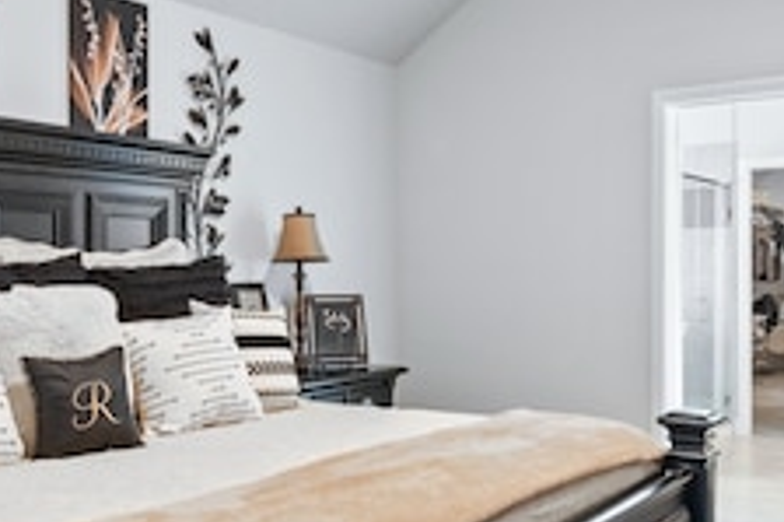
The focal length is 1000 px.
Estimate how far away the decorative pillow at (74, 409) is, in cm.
244.5
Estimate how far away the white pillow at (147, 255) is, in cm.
352.1
